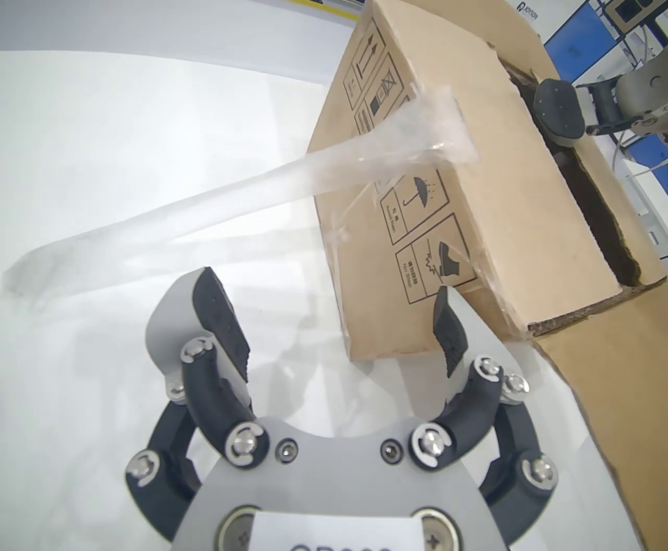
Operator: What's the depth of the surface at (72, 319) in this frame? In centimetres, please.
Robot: ~16.2 cm
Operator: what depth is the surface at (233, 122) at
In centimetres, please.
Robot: ~27.0 cm
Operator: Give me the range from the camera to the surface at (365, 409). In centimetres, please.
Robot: ~22.1 cm
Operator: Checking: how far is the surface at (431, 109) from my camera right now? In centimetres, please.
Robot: ~12.0 cm
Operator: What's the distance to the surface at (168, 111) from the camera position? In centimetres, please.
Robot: ~24.3 cm
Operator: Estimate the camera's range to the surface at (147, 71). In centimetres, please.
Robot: ~24.8 cm
